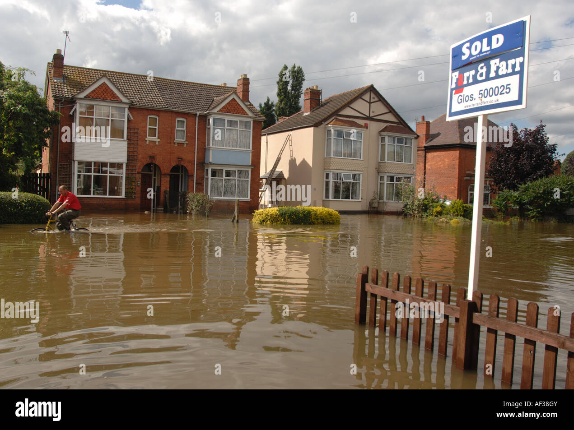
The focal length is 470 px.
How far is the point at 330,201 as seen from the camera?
35567 mm

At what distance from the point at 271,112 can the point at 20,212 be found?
131 ft

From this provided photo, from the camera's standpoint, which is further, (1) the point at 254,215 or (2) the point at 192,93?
(2) the point at 192,93

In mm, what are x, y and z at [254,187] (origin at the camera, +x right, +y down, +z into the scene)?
(-2362, -1967, 33903)

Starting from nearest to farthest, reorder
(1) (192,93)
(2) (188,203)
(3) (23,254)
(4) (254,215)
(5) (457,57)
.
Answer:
(5) (457,57), (3) (23,254), (4) (254,215), (2) (188,203), (1) (192,93)

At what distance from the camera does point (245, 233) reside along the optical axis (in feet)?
60.4

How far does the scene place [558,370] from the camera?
5528mm

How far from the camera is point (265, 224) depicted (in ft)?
75.2

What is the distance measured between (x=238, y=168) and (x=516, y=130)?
2328 centimetres

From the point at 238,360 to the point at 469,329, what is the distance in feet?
8.41

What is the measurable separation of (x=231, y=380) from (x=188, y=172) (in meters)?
28.2

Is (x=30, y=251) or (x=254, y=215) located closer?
(x=30, y=251)

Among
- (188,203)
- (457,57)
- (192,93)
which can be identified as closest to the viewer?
(457,57)

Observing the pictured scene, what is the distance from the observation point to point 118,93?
94.5 ft

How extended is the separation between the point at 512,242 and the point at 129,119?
23220mm

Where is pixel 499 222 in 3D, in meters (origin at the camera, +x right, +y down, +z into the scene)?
(14.15, 0.51, 31.08)

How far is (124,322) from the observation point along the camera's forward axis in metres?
6.47

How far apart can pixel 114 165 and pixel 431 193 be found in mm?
21954

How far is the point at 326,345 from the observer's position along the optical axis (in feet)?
19.3

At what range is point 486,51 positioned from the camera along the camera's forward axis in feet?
17.6

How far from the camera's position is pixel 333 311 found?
24.4 feet

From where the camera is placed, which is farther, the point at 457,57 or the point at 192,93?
the point at 192,93

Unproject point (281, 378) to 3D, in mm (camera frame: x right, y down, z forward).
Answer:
(-56, 1701, 4844)
